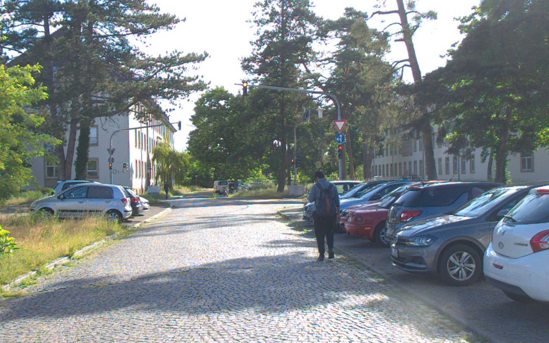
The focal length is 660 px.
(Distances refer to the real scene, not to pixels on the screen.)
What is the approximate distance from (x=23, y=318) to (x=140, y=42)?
4168 cm

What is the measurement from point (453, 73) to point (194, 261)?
16.8 meters

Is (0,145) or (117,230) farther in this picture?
(0,145)

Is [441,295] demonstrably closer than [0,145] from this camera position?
Yes

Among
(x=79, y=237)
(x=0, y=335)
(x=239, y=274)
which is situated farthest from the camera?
(x=79, y=237)

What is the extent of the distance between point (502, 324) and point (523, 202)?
5.28 ft

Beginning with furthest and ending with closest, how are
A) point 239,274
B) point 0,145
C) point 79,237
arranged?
point 0,145
point 79,237
point 239,274

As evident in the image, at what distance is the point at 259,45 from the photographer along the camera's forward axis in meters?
70.4

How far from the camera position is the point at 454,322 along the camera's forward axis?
25.2 ft

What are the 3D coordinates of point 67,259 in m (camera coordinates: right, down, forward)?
(-4.37, 1.77, 13.79)

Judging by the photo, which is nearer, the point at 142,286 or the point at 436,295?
the point at 436,295

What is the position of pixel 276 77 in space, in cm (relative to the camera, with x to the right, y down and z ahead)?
(22, -906, 6710)

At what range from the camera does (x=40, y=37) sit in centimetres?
4221

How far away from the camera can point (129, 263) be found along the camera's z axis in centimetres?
1256

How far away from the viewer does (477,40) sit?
2729cm

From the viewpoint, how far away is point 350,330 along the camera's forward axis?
6838mm

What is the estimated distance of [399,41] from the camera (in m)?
44.8

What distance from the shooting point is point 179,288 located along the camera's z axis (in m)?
9.45

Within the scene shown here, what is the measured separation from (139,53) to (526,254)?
1738 inches

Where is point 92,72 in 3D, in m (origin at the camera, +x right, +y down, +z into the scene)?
(-12.69, -6.57, 45.76)

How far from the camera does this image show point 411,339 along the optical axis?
6565 mm

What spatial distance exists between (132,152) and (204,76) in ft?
107

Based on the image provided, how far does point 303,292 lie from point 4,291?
439 centimetres
